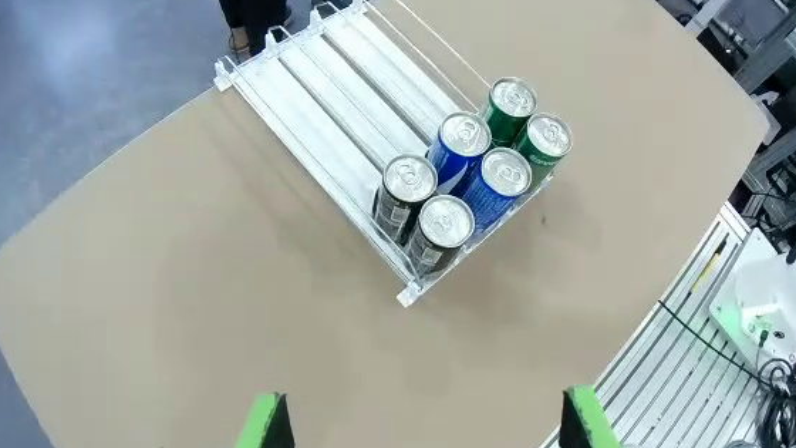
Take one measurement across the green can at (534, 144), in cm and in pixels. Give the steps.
Real size ~ 4.8 cm
Edge pixels: (521, 132), (556, 164)
Size in the image = sqrt((556 - 521)**2 + (164 - 132)**2) = 47 px
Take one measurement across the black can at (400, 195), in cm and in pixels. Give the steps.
Real size ~ 4.2 cm
Edge pixels: (382, 184), (421, 207)
Size in the image = sqrt((421 - 382)**2 + (207 - 184)**2) = 45 px
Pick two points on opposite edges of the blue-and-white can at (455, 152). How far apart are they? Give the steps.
Real size ~ 4.4 cm
Edge pixels: (436, 137), (472, 165)
Size in the image = sqrt((472 - 436)**2 + (165 - 137)**2) = 46 px
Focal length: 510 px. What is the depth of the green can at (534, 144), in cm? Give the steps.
Distance = focal length * real size / size in the image = 510 * 4.8 / 47 = 52.1 cm
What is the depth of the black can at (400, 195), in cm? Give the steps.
Distance = focal length * real size / size in the image = 510 * 4.2 / 45 = 47.6 cm
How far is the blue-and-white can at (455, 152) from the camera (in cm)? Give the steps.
Distance = focal length * real size / size in the image = 510 * 4.4 / 46 = 48.8 cm
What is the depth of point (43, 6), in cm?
153.3
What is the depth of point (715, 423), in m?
0.742
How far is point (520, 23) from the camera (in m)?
0.751
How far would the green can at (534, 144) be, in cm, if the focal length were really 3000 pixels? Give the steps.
Distance = focal length * real size / size in the image = 3000 * 4.8 / 47 = 306.4 cm
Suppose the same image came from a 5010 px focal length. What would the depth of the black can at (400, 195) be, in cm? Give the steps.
Distance = focal length * real size / size in the image = 5010 * 4.2 / 45 = 467.6 cm
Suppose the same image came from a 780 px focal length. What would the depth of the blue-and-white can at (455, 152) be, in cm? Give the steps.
Distance = focal length * real size / size in the image = 780 * 4.4 / 46 = 74.6 cm
